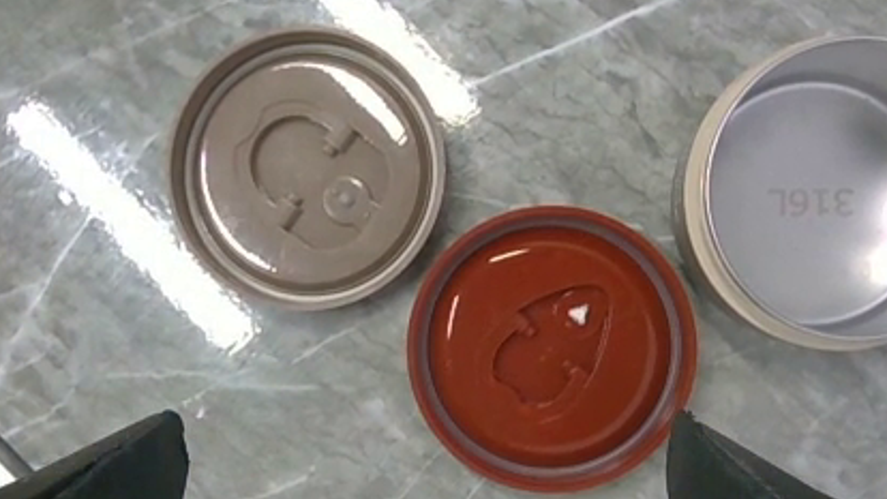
(1) Width of the red lid at pixel x=551, y=341 please. (Unit: cm) Roughly is fine. Return JSON.
Solution: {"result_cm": 12}
(2) If you stretched a string from the steel bowl at pixel x=847, y=187 straight to the red lid at pixel x=551, y=341, how long would it be? (Unit: cm) Roughly is fine. Return JSON.
Solution: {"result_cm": 14}
(3) Can I get the width of the brown lid at pixel x=309, y=144? (Unit: cm) Roughly is fine. Return JSON.
Solution: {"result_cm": 12}
